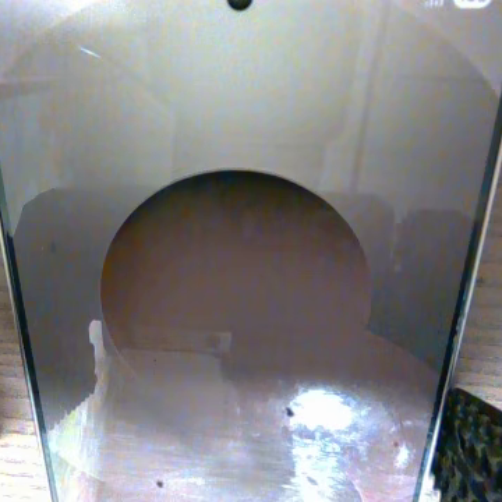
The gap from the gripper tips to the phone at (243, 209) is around 46 millimeters.
